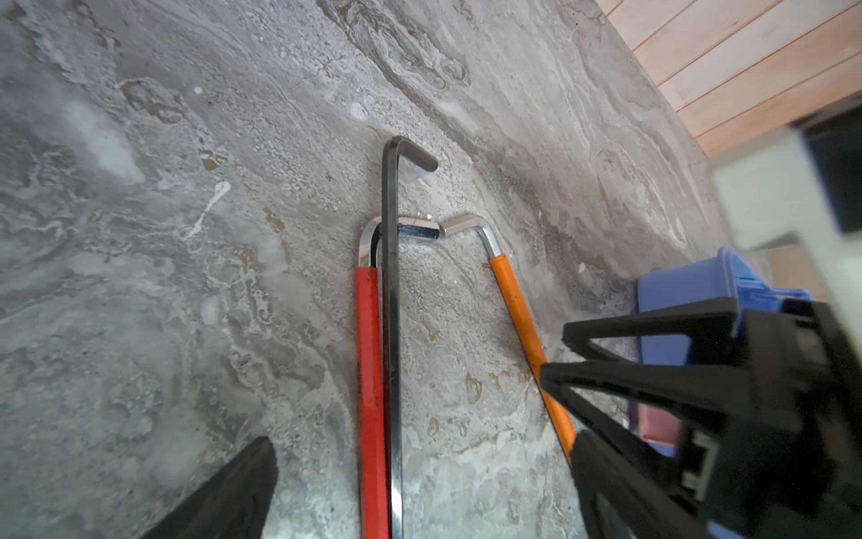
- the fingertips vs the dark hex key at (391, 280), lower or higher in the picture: Lower.
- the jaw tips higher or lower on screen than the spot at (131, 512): Higher.
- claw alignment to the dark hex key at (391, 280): 0.015 m left / 0.017 m up.
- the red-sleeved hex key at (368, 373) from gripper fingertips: 0.056 m.
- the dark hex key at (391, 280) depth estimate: 0.155 m.
